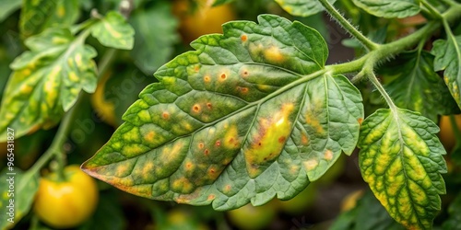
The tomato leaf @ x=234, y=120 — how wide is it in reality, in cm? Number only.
5.4
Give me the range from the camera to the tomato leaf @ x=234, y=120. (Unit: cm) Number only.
27.3
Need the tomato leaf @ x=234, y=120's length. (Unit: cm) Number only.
8.5
